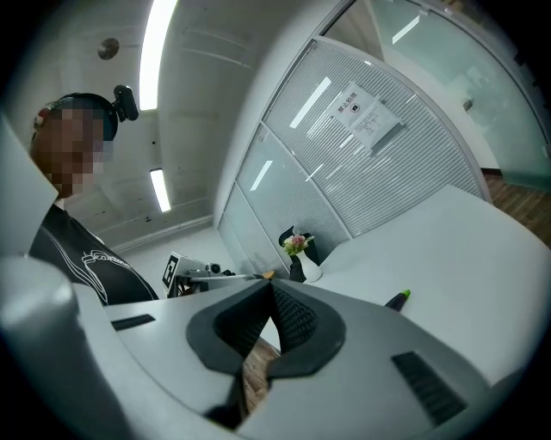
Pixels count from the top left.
- Is the separation between the spot at (205, 245) and the camera under 20 feet?
(a) Yes (b) No
- (a) Yes
- what is distance of the spot at (182, 241) to the camera
(a) 11 feet (b) 7 feet
- (a) 11 feet
- Tell me the distance between the spot at (215, 252) and the spot at (198, 136).
(a) 21 feet (b) 10 feet
- (b) 10 feet
